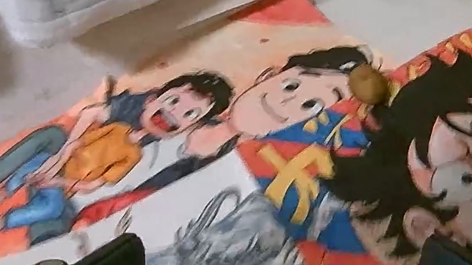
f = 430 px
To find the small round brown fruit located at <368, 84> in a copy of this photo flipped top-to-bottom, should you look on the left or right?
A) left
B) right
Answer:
B)
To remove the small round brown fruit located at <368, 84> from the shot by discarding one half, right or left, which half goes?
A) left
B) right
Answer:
B)
